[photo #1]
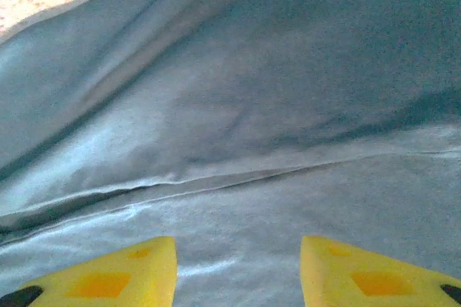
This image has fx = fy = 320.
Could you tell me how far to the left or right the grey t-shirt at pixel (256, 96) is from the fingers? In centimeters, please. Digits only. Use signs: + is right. 1.1
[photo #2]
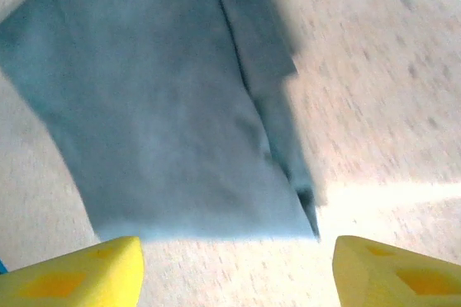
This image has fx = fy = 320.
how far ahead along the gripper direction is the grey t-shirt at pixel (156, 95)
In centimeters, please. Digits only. 13.9
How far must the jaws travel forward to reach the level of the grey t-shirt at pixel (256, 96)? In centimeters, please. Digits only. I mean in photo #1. 9.0
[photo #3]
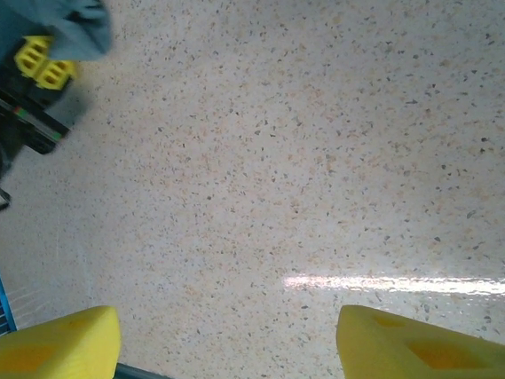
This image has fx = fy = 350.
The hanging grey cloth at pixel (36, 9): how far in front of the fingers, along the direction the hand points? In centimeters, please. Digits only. 28.6
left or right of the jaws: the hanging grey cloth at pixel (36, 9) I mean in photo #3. left
